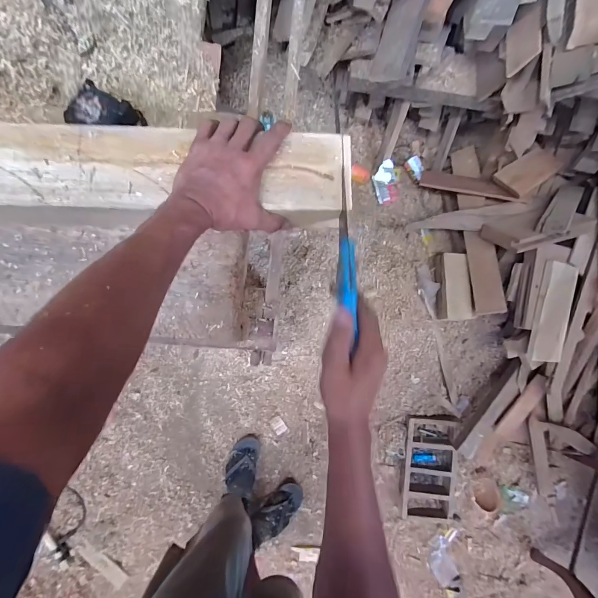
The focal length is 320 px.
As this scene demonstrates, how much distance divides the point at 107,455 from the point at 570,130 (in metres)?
1.909

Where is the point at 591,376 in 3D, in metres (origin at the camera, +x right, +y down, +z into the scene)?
(1.001, 0.268, 1.056)

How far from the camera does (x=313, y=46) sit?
0.777 m

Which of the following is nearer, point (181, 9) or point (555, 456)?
point (181, 9)

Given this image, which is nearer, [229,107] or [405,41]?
[405,41]

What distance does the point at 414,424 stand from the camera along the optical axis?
1.160 m

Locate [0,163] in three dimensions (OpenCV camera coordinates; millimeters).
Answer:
(-377, -170, 415)

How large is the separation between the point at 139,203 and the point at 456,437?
121.1 cm

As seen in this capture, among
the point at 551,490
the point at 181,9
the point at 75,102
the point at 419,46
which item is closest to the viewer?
the point at 75,102

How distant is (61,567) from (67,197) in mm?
1396

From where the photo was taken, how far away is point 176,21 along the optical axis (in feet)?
1.805

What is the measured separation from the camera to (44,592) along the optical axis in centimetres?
111.4

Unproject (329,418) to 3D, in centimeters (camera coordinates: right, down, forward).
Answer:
(3.6, 13.9, 36.3)

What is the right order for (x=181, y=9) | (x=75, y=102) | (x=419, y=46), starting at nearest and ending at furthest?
(x=75, y=102) → (x=181, y=9) → (x=419, y=46)

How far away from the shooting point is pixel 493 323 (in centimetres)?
109.4

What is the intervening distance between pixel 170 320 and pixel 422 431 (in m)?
1.046

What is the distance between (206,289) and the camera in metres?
0.507

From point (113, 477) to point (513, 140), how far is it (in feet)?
5.707

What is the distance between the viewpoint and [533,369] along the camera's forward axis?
0.990m

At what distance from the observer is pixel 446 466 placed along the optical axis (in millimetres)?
1142

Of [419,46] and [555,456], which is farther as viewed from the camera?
[555,456]

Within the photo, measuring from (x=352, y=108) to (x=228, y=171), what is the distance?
2.923ft

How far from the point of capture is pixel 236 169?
0.395m
